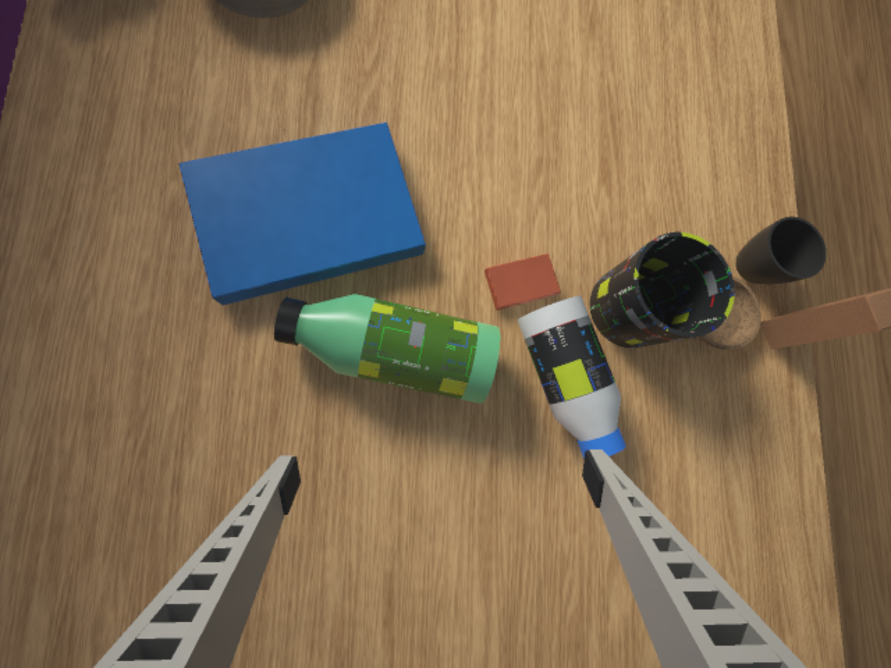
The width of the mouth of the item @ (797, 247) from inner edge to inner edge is 4.5 centimetres.
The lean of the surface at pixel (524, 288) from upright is 90 deg.
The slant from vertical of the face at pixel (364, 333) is 87 deg.
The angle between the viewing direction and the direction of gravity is 13 deg.
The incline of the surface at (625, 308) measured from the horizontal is 88 deg.
